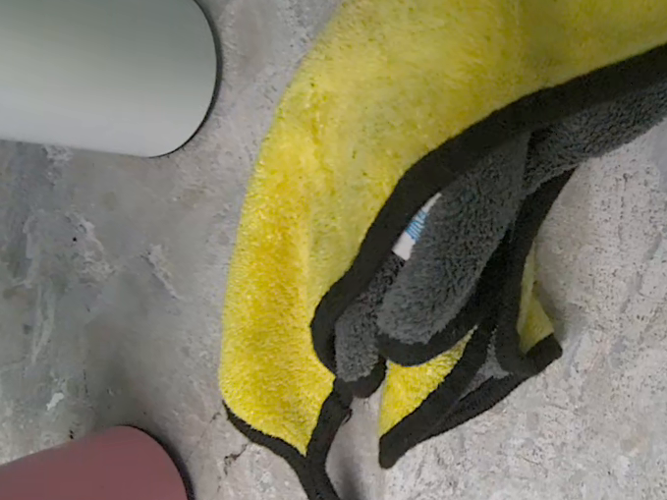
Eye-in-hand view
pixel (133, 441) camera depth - 295 mm
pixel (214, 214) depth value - 286 mm
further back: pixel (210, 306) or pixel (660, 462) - pixel (210, 306)
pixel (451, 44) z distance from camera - 157 mm
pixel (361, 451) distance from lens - 254 mm
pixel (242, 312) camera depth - 238 mm
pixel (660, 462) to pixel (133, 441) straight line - 205 mm
